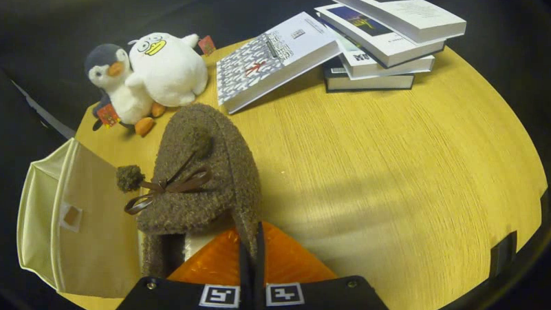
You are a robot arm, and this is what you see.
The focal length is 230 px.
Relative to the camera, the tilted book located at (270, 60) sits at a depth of 38.4 centimeters.
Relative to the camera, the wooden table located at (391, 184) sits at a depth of 29.0 centimeters.
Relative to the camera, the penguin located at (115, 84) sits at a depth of 36.4 centimeters.
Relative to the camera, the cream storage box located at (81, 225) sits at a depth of 19.6 centimeters.
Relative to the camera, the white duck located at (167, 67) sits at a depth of 38.9 centimeters.
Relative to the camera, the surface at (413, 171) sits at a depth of 28.8 centimeters.
